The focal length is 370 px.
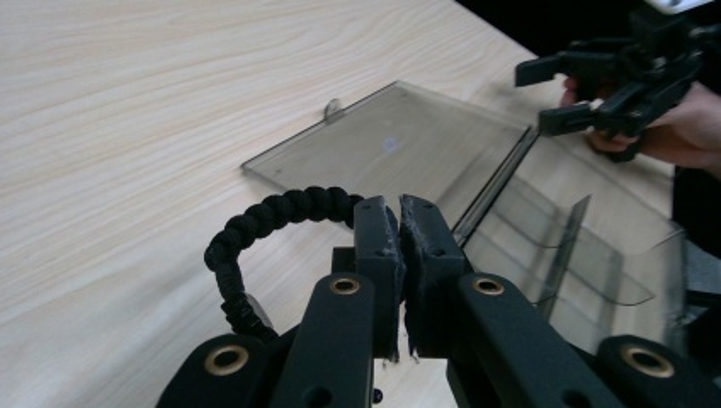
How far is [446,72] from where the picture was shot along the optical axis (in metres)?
0.39

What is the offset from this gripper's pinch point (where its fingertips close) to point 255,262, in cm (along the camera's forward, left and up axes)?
(7.4, 6.3, -2.2)

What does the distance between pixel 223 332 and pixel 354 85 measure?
227 mm

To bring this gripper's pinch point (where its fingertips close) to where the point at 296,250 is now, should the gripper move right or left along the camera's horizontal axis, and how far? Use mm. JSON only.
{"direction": "left", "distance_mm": 44}

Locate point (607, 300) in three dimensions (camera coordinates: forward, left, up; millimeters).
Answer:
(257, -174, -67)

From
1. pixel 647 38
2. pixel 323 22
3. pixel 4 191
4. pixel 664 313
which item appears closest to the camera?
pixel 4 191

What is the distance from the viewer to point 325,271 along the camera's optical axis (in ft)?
0.65

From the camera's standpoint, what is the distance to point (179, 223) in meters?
0.19

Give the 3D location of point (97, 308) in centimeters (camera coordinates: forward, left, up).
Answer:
(15.2, 10.9, -4.3)

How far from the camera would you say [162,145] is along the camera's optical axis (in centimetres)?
21.3

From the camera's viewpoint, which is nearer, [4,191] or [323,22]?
[4,191]

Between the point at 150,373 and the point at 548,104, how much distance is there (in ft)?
1.47

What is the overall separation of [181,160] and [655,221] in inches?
13.50

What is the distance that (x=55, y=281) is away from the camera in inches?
6.02

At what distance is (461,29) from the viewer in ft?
1.56

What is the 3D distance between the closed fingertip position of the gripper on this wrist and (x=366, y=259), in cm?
3.7

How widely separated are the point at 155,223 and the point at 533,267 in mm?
232

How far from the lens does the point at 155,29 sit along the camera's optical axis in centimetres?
27.6

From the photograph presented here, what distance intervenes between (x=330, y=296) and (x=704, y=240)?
169.1 centimetres

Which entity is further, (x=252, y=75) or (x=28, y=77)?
(x=252, y=75)

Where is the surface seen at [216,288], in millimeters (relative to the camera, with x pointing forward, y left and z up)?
(174, 68, -40)

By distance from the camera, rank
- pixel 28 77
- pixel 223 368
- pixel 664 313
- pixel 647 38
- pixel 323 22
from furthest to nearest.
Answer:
pixel 323 22 > pixel 647 38 > pixel 664 313 > pixel 28 77 > pixel 223 368

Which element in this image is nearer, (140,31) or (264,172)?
(264,172)

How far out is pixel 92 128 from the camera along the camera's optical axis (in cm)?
20.5

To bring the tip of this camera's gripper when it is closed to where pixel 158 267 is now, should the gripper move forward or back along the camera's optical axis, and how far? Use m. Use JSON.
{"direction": "forward", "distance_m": 0.057}

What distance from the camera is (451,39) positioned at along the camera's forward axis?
44.4cm

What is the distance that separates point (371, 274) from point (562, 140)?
37.6 cm
